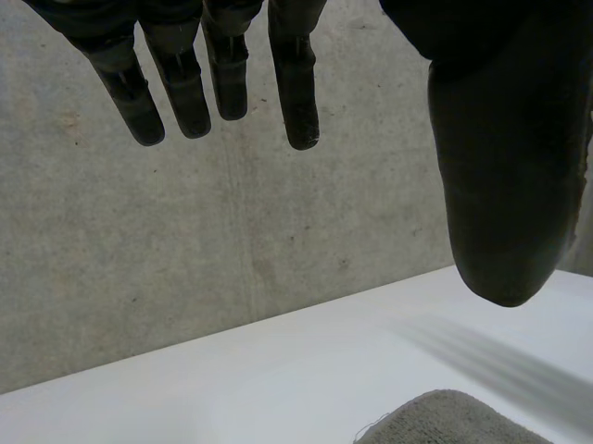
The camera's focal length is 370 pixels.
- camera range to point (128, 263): 621 mm
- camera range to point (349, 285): 804 mm
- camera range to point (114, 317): 622 mm
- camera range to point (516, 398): 418 mm
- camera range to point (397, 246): 846 mm
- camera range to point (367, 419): 421 mm
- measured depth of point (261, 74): 676 mm
